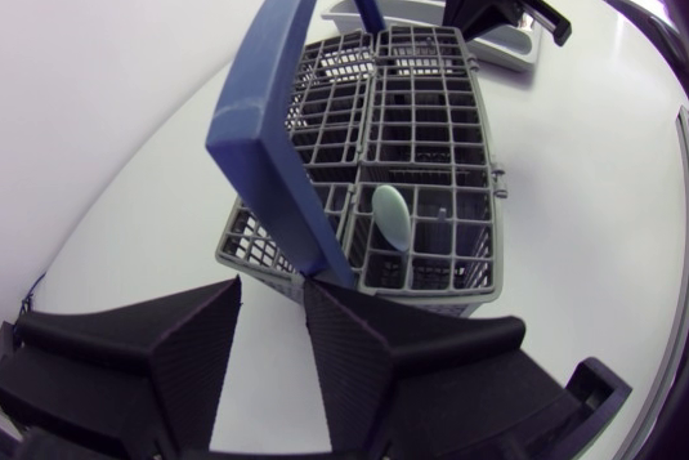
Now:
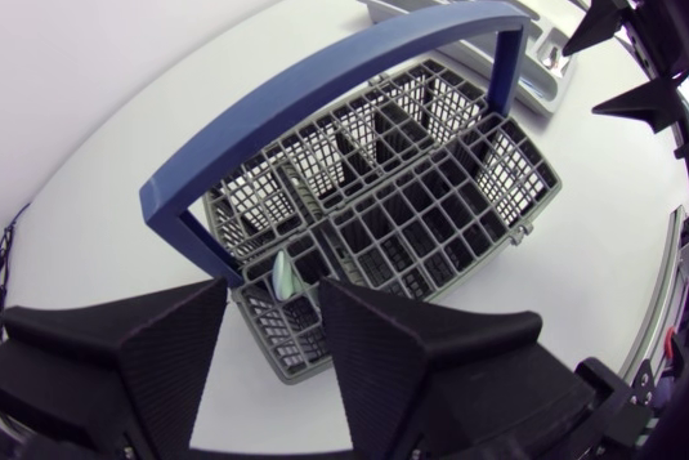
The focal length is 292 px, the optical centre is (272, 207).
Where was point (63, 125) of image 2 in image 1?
[67, 193]
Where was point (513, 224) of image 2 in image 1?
moved
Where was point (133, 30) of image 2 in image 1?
[121, 91]
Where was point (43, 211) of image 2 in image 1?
[57, 279]
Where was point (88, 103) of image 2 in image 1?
[88, 169]
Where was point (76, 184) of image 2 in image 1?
[86, 248]
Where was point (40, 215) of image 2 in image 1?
[55, 284]
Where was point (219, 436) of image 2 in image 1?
out of view
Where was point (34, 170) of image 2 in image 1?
[44, 240]
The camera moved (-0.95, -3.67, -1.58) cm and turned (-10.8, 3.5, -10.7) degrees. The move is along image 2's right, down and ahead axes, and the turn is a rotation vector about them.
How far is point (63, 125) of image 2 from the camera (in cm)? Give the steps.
Match in image 1: (67, 193)
Lens distortion: too large to triangulate
Depth ≈ 49.6 cm
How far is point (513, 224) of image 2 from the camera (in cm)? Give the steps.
Match in image 1: it moved, so can't triangulate
Depth ≈ 12.8 cm
